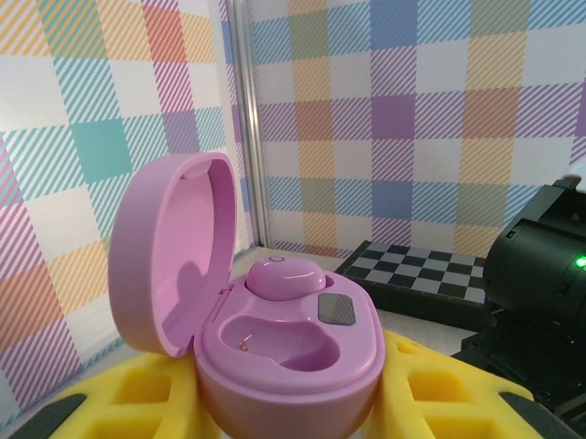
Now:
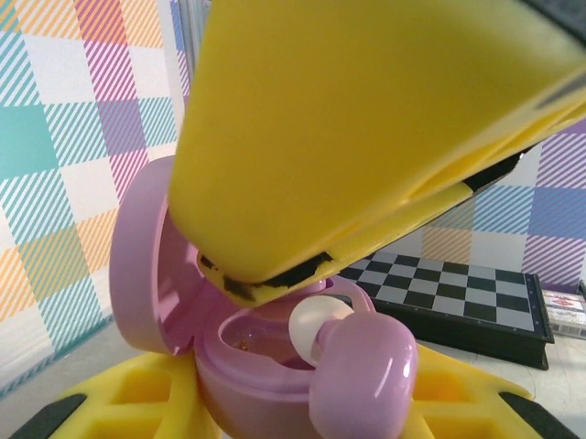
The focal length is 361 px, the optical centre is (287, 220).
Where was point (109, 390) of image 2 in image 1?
on the gripper
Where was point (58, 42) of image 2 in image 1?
[134, 64]
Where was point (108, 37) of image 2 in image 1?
[172, 56]
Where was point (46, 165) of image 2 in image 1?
[123, 169]
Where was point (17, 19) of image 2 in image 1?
[105, 47]
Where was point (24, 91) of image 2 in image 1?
[108, 108]
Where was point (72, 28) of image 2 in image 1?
[145, 52]
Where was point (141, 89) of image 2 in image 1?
[197, 100]
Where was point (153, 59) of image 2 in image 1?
[207, 74]
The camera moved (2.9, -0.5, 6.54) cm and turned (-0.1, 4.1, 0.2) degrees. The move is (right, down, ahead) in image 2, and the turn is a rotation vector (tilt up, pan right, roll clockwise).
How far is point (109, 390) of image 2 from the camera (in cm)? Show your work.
In image 1: it moves with the camera, so can't triangulate
Estimated depth ≈ 6.1 cm
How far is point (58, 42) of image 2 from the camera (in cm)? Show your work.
In image 1: (134, 64)
Lens distortion: small
Corrected for the turn = (134, 64) rotated by (0.1, -4.1, -0.2) degrees = (102, 59)
Shift in x = 102 - 58 = 44 px
Pixels from centre = 102 - 287 = -185 px
Depth = (focal length · move right - pixels from centre · move ahead) / shift = (361 · 2.9 - (-185) · 6.54) / 44 = (1046.9 - (-1209.9)) / 44 = 2256.8 / 44 = 51.3 cm
